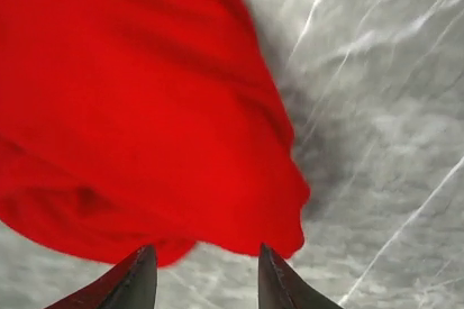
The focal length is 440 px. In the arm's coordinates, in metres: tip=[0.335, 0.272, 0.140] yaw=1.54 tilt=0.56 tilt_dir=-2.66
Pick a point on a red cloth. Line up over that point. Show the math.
Red cloth: at (106, 63)
Spot straight below the gripper: (254, 188)
Offset right in the image ≈ -0.080 m
Offset up in the image ≈ 0.055 m
Image right, in the arm's axes = (cos(yaw), sin(yaw)) = (cos(1.54), sin(1.54)) = (0.031, 1.000)
Image up, in the arm's axes = (-sin(yaw), cos(yaw)) = (-1.000, 0.031)
Move = offset right × image right + offset up × image up = -0.080 × (0.031, 1.000) + 0.055 × (-1.000, 0.031) = (-0.057, -0.078) m
New position = tip + move = (0.335, 0.272) + (-0.057, -0.078) = (0.278, 0.194) m
Length of the move = √((-0.057)² + (-0.078)²) = 0.097 m
Lined up before the move (within 0.02 m)? 0.097 ≥ 0.02, so no
